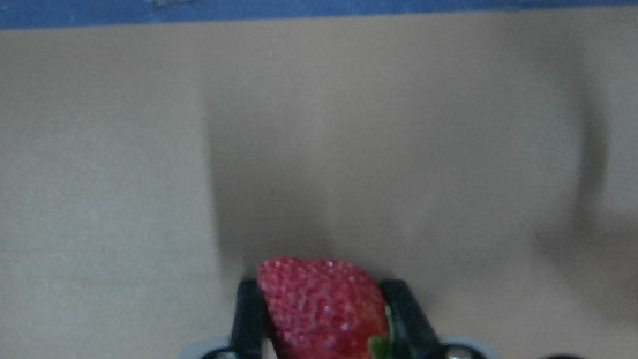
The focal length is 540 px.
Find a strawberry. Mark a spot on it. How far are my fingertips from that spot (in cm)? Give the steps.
Where the fingertips would meet: at (324, 313), depth ≈ 16.0 cm
Strawberry: at (325, 306), depth ≈ 13.2 cm
Ahead = object depth - fingertip depth = 13.2 - 16.0 = -2.8 cm
Right of the fingertips ≈ -0.2 cm
Down from the fingertips ≈ -1.2 cm
Distance = √(ahead² + right² + down²) = √((-2.8)² + (-0.2)² + (-1.2)²) = 3.1 cm
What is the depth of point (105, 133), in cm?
13.9
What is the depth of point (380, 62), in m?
0.137
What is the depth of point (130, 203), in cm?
14.3
